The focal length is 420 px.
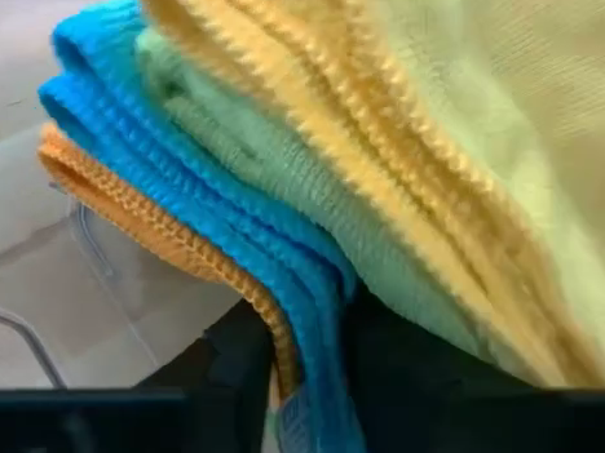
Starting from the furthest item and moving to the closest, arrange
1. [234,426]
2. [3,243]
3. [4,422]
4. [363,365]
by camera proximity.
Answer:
[3,243] → [363,365] → [234,426] → [4,422]

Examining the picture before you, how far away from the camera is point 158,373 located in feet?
0.20

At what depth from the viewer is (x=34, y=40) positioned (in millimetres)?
156

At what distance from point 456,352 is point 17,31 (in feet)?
0.62

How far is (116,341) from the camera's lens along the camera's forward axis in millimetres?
156

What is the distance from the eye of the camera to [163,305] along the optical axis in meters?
0.16

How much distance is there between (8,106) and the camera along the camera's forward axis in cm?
15.2

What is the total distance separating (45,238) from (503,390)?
6.18 inches

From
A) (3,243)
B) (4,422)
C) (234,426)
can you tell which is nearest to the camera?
(4,422)

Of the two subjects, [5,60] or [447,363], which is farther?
[5,60]

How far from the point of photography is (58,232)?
0.15 metres

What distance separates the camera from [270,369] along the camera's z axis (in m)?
0.09

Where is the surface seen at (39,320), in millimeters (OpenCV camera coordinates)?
(-99, 36, 148)

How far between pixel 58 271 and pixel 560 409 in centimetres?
16.2

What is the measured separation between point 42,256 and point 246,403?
0.416ft

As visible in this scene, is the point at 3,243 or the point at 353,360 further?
the point at 3,243

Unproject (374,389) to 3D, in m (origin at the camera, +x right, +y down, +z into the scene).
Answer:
(0.013, 0.031, 0.080)

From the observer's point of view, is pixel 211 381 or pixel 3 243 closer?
pixel 211 381

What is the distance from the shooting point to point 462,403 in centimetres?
5.3

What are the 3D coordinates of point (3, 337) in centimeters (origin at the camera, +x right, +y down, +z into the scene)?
(-11.1, 4.1, 14.4)

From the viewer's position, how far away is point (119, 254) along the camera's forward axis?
158 millimetres

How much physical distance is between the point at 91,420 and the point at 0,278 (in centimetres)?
14.7

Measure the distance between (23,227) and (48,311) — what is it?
33 mm
